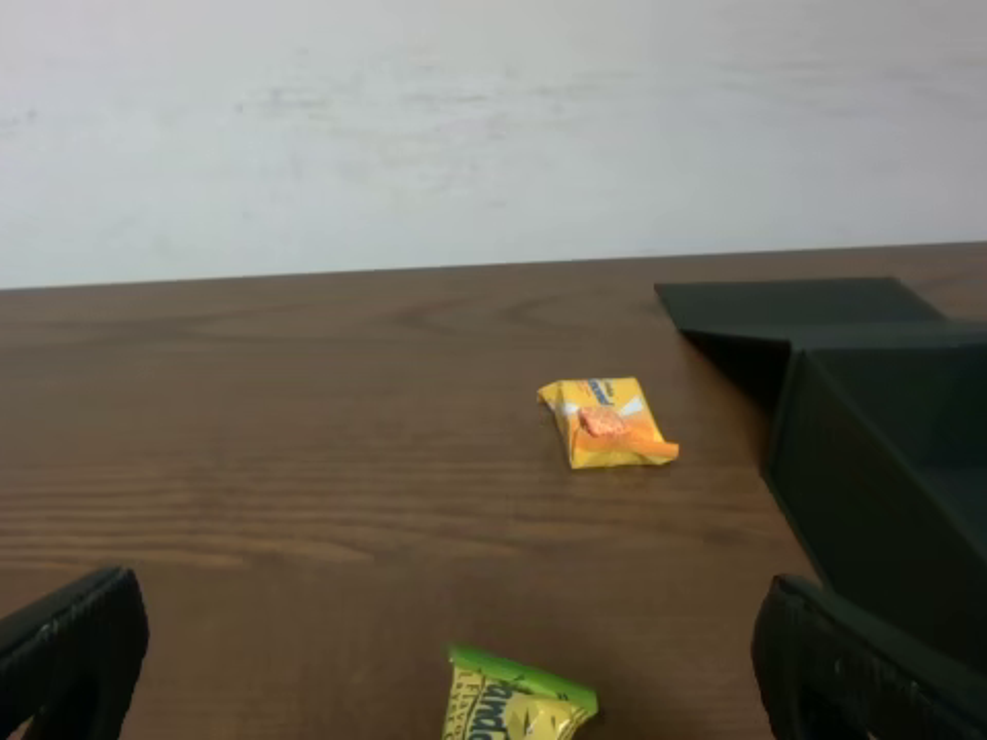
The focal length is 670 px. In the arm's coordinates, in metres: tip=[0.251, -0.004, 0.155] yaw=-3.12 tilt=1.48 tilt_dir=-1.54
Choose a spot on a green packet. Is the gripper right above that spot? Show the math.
Green packet: pixel (515, 701)
Going straight down, the gripper lands: below the picture
Gap right in the picture ≈ 0.017 m
Gap up in the picture ≈ 0.067 m
Picture right, in the arm's axes = (cos(yaw), sin(yaw)) = (cos(-3.12), sin(-3.12)) = (-1.000, -0.022)
Picture up, in the arm's axes = (-sin(yaw), cos(yaw)) = (0.022, -1.000)
Move = gap right · picture right + gap up · picture up = 0.017 · (-1.000, -0.022) + 0.067 · (0.022, -1.000) = (-0.016, -0.067) m
New position = tip + move = (0.251, -0.004) + (-0.016, -0.067) = (0.235, -0.071) m
Distance to move = √((-0.016)² + (-0.067)²) = 0.069 m
Lined up (within 0.02 m)? 0.069 ≥ 0.02, so no
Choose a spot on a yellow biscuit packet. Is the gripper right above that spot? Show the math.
Yellow biscuit packet: pixel (601, 412)
Going straight down, the gripper lands: below the picture
Gap right in the picture ≈ 0.079 m
Gap up in the picture ≈ 0.241 m
Picture right, in the arm's axes = (cos(yaw), sin(yaw)) = (cos(-3.12), sin(-3.12)) = (-1.000, -0.022)
Picture up, in the arm's axes = (-sin(yaw), cos(yaw)) = (0.022, -1.000)
Move = gap right · picture right + gap up · picture up = 0.079 · (-1.000, -0.022) + 0.241 · (0.022, -1.000) = (-0.074, -0.243) m
New position = tip + move = (0.251, -0.004) + (-0.074, -0.243) = (0.177, -0.247) m
Distance to move = √((-0.074)² + (-0.243)²) = 0.254 m
Lined up (within 0.02 m)? 0.254 ≥ 0.02, so no
